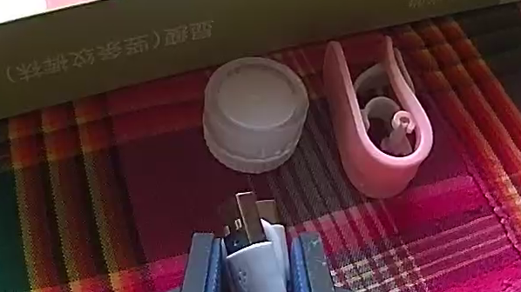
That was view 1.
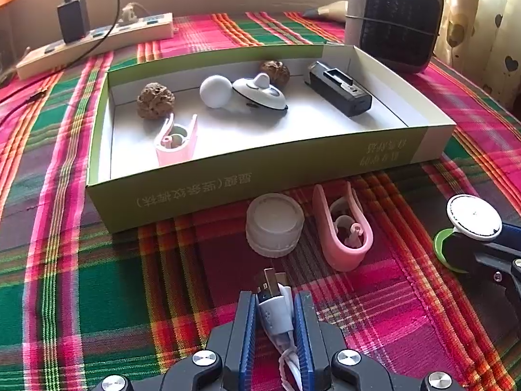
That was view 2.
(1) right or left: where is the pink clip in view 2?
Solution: Right.
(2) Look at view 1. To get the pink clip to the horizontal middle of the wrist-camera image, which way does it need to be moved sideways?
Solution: Left.
